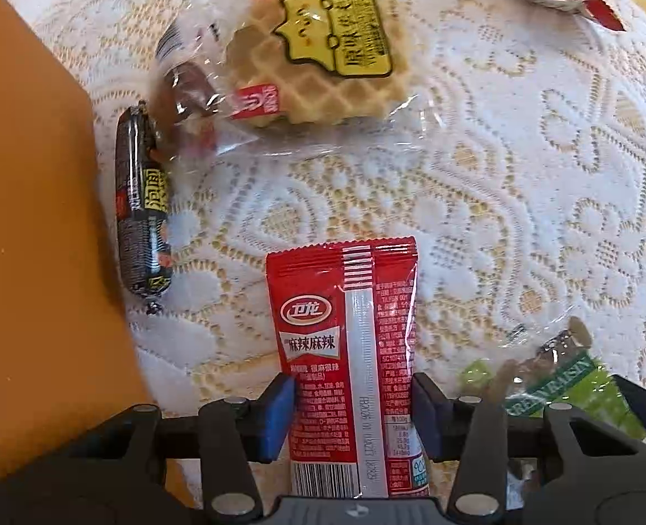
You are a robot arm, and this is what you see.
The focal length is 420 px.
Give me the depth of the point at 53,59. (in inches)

About 5.9 in from the camera.

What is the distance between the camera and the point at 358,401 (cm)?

I'd say 14.0 cm.

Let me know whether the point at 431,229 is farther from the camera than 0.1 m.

yes

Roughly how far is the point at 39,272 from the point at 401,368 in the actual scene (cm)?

About 12.9 cm.

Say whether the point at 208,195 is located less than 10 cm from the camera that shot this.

no

